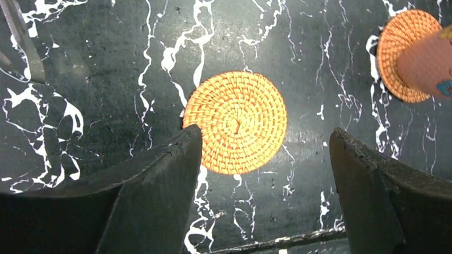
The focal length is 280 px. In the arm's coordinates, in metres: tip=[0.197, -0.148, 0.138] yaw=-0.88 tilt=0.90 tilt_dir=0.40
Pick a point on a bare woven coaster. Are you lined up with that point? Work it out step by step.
Bare woven coaster: pixel (236, 106)
Spot straight below the gripper: (222, 114)
Error right in the image ≈ 0.013 m
Error up in the image ≈ 0.008 m
Image right, in the arm's axes = (cos(yaw), sin(yaw)) = (cos(-0.88), sin(-0.88)) = (0.637, -0.771)
Image up, in the arm's axes = (-sin(yaw), cos(yaw)) = (0.771, 0.637)
Move = error right · image right + error up · image up = 0.013 · (0.637, -0.771) + 0.008 · (0.771, 0.637) = (0.014, -0.005) m
Target = tip + move = (0.197, -0.148) + (0.014, -0.005) = (0.211, -0.153) m
Length of the move = √(0.014² + (-0.005)²) = 0.015 m
Lined up (within 0.02 m)? 0.015 < 0.02, so yes
